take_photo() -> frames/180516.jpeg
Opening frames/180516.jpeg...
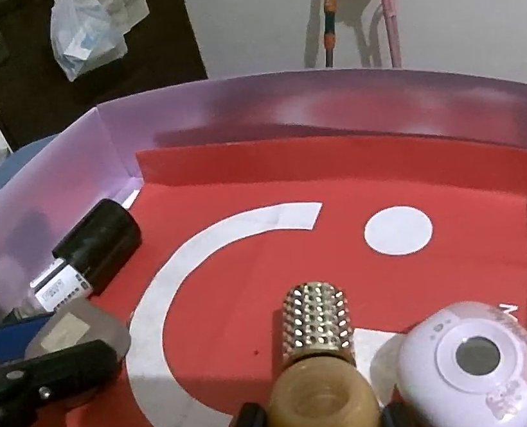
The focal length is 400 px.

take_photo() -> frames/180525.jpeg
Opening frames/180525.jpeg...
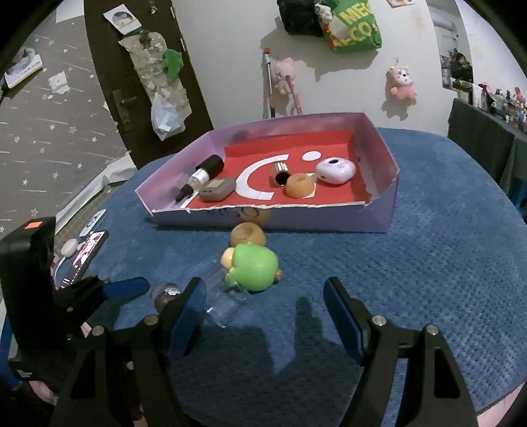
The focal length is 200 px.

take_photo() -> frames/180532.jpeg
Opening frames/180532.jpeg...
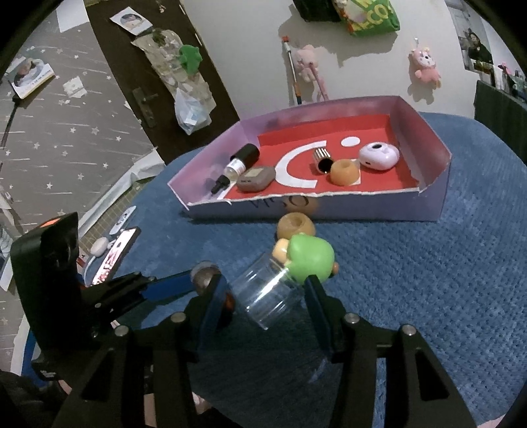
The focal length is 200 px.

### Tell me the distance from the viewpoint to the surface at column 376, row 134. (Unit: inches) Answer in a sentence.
The camera is separated from the surface at column 376, row 134 by 10.5 inches.

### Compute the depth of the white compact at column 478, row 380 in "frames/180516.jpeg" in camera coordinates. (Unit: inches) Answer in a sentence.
From the lens, the white compact at column 478, row 380 in "frames/180516.jpeg" is about 3.5 inches away.

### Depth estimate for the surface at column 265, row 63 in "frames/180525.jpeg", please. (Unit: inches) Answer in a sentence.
The estimated depth of the surface at column 265, row 63 in "frames/180525.jpeg" from the camera is 39.3 inches.

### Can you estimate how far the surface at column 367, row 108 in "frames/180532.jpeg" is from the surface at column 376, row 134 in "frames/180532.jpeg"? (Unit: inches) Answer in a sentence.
Measured in 3D, the distance from the surface at column 376, row 134 in "frames/180532.jpeg" to the surface at column 367, row 108 in "frames/180532.jpeg" is 1.9 inches.

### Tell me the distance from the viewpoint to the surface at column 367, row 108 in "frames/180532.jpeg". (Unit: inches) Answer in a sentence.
The distance from the camera to the surface at column 367, row 108 in "frames/180532.jpeg" is 10.2 inches.

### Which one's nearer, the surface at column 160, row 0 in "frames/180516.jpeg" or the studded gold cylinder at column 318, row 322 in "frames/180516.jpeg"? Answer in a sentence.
Between the surface at column 160, row 0 in "frames/180516.jpeg" and the studded gold cylinder at column 318, row 322 in "frames/180516.jpeg", the one that comes first in depth is the studded gold cylinder at column 318, row 322 in "frames/180516.jpeg".

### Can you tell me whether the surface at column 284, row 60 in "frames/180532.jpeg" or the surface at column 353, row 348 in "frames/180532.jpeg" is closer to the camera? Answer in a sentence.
Looking at the surface at column 284, row 60 in "frames/180532.jpeg" and the surface at column 353, row 348 in "frames/180532.jpeg", what sits nearer the lens is the surface at column 353, row 348 in "frames/180532.jpeg".

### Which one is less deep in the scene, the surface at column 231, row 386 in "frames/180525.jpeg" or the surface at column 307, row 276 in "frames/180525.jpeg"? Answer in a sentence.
Out of the surface at column 231, row 386 in "frames/180525.jpeg" and the surface at column 307, row 276 in "frames/180525.jpeg", closest to the camera is the surface at column 231, row 386 in "frames/180525.jpeg".

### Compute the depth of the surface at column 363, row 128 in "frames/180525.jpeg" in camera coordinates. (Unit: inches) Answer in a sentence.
The distance between the lens and the surface at column 363, row 128 in "frames/180525.jpeg" is 10.8 inches.

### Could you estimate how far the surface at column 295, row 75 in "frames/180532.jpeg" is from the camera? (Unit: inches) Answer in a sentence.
The depth at the surface at column 295, row 75 in "frames/180532.jpeg" is 39.5 inches.

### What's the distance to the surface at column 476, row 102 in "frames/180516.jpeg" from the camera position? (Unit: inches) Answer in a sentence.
The camera sees the surface at column 476, row 102 in "frames/180516.jpeg" at a depth of 6.4 inches.

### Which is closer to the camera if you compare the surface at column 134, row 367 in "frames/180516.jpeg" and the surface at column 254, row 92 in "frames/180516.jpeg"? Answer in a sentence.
Between the surface at column 134, row 367 in "frames/180516.jpeg" and the surface at column 254, row 92 in "frames/180516.jpeg", the one more in the foreground is the surface at column 134, row 367 in "frames/180516.jpeg".

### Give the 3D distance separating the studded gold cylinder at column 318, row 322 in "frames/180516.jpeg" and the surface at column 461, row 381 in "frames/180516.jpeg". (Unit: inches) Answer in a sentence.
The estimated distance from the surface at column 461, row 381 in "frames/180516.jpeg" to the studded gold cylinder at column 318, row 322 in "frames/180516.jpeg" is 2.0 inches.

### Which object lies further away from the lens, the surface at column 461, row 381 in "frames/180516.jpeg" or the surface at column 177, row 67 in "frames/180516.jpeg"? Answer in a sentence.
Depth comparison of the surface at column 461, row 381 in "frames/180516.jpeg" and the surface at column 177, row 67 in "frames/180516.jpeg": the farther is the surface at column 177, row 67 in "frames/180516.jpeg".

